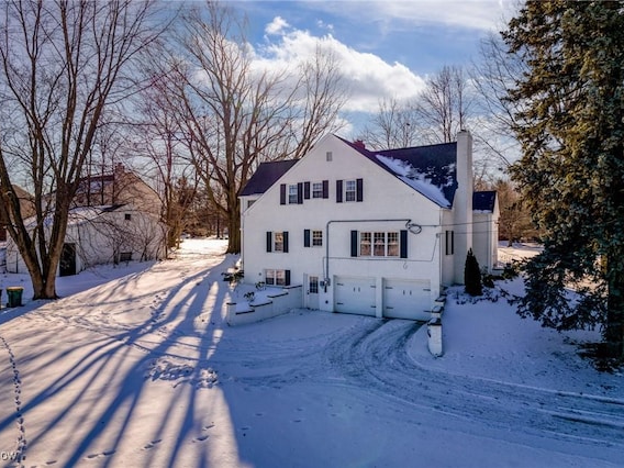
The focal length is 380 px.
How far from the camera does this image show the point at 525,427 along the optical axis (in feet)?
23.6

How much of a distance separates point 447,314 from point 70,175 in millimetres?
17276

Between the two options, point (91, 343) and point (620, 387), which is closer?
point (620, 387)

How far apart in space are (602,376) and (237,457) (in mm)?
8766

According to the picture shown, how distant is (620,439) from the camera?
22.3ft

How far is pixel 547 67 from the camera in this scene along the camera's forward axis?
10.7 meters

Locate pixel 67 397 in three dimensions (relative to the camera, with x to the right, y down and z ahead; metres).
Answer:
(-5.02, 3.35, 7.78)

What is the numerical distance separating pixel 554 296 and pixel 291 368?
7.11 meters

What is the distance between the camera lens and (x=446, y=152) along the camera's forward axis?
18688 mm

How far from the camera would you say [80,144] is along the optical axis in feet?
57.7

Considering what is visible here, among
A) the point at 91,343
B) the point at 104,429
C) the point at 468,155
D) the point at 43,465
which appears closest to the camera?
the point at 43,465

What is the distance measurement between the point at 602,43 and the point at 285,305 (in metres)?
13.2

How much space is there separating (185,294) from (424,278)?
1108 cm

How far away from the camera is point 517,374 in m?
9.57

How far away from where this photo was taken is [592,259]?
9512 millimetres

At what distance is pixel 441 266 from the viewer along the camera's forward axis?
49.4ft

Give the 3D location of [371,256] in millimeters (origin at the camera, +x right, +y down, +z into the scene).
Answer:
(2495, 941, 15976)

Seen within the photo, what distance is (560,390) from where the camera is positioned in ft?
28.3

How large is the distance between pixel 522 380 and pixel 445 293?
639 cm

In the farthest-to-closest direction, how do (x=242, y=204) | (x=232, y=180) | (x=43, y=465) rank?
(x=232, y=180) > (x=242, y=204) > (x=43, y=465)

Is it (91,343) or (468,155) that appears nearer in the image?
(91,343)

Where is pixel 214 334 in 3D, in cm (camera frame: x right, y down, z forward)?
(-331, 342, 1296)

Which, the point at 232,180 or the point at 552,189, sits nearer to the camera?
the point at 552,189
